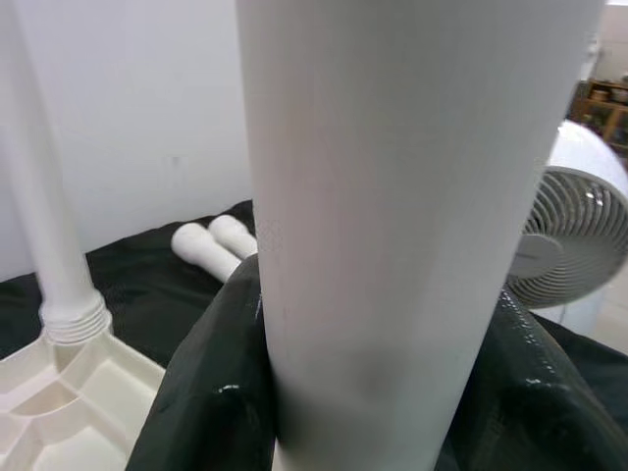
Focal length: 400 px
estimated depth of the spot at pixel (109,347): 340 millimetres.
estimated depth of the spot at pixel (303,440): 64 millimetres.
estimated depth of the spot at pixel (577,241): 455 millimetres.
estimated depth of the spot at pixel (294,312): 55 millimetres.
